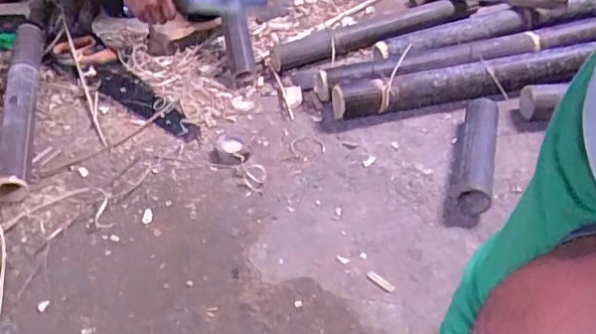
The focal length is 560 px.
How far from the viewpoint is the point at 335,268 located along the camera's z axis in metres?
0.862

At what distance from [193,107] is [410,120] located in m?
0.441

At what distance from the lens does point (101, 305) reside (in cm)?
83.4

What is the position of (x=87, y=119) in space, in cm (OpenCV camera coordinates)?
(-42.3, -9.6, 112.7)

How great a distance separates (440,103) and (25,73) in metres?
0.843

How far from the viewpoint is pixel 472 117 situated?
1.048 m

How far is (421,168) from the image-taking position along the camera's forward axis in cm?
101.9

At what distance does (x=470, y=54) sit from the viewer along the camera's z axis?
3.856 feet

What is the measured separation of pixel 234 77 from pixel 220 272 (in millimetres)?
511

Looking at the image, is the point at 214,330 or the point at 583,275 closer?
the point at 583,275

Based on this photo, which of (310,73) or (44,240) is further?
(310,73)

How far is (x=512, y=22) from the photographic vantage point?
1.264 metres

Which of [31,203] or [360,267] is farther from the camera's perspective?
[31,203]

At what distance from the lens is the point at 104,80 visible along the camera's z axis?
1201 millimetres

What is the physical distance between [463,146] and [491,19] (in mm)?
438

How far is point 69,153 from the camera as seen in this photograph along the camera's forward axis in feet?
3.485

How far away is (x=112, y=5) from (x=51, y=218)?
2.494 ft

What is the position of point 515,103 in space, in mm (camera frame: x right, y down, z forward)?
(442, -130, 1141)

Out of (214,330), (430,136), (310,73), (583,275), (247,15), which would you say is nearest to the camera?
(583,275)

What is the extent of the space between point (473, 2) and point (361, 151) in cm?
57.9

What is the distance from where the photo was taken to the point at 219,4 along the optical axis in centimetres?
125.5

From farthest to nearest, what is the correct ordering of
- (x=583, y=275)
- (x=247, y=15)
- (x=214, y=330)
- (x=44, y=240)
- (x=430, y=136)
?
1. (x=247, y=15)
2. (x=430, y=136)
3. (x=44, y=240)
4. (x=214, y=330)
5. (x=583, y=275)

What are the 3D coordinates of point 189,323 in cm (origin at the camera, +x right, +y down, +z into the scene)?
(-15.5, 22.5, 80.8)
